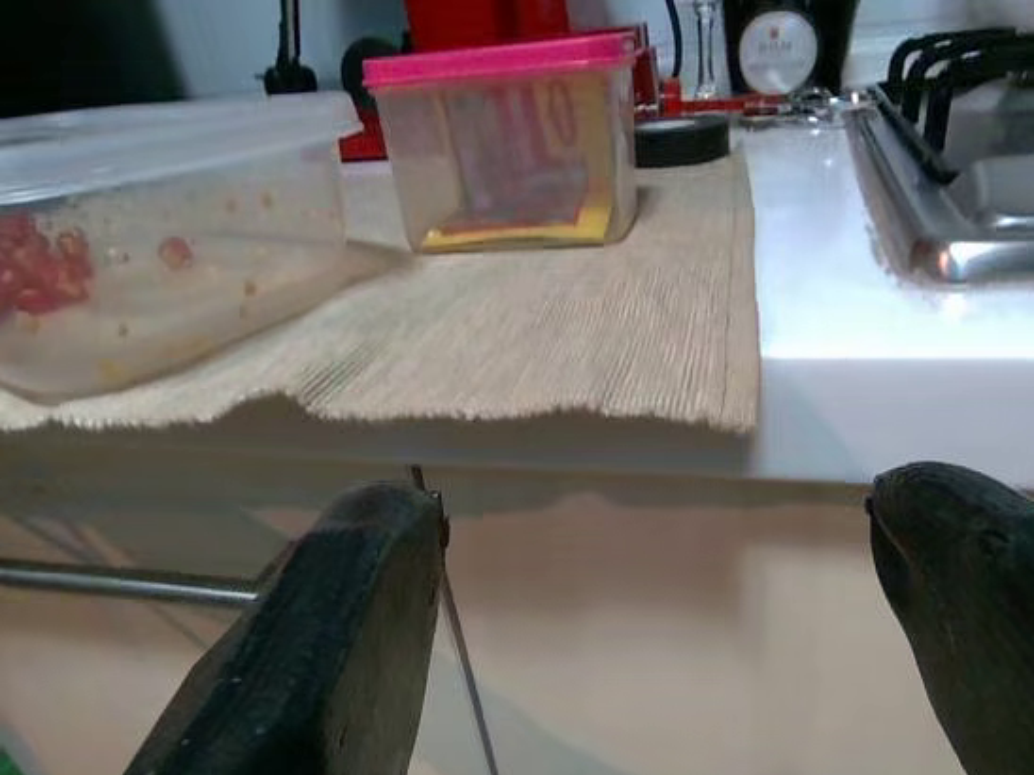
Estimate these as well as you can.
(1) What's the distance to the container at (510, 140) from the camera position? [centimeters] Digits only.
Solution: 28.0
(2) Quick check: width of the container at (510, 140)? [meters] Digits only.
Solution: 0.066
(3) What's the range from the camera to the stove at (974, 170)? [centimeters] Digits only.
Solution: 25.3
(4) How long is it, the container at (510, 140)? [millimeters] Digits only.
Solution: 94
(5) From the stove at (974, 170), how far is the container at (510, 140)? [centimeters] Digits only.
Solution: 16.1
